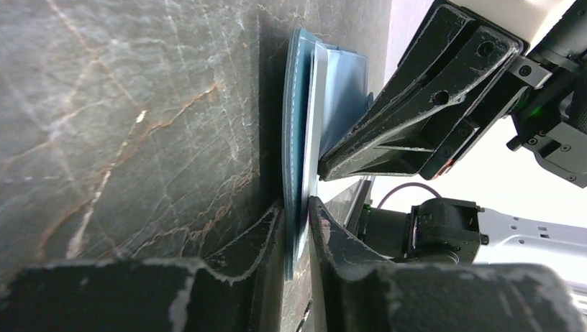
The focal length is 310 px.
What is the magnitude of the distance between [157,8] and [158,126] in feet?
0.084

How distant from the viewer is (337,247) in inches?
3.36

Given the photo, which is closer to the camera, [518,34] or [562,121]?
[518,34]

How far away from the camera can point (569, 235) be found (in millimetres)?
336

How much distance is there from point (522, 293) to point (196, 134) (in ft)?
0.255

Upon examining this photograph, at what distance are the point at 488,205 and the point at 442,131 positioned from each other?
0.574m

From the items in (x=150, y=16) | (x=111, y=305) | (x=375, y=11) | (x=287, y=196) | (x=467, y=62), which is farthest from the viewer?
(x=375, y=11)

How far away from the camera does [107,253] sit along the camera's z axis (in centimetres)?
6.4

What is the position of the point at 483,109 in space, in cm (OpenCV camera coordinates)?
(12.0, -3.6, 19.4)

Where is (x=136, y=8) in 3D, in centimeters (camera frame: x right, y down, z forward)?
(-3.2, -3.2, 6.3)

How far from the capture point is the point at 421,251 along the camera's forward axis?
368 millimetres

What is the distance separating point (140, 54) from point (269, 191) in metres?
0.084

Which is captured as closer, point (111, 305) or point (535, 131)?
point (111, 305)

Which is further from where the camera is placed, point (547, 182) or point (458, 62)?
point (547, 182)

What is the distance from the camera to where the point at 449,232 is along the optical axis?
35.4 centimetres

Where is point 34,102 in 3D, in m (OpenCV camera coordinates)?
(-0.040, -0.010, 0.049)

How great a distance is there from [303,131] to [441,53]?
0.108 m

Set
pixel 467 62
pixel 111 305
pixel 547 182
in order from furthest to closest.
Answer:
pixel 547 182 > pixel 467 62 > pixel 111 305

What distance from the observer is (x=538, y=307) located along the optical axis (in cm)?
3.0

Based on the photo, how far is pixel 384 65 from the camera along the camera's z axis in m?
0.578

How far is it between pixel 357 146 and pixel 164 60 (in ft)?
0.417

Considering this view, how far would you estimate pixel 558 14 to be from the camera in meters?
0.164

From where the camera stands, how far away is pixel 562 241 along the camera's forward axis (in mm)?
329
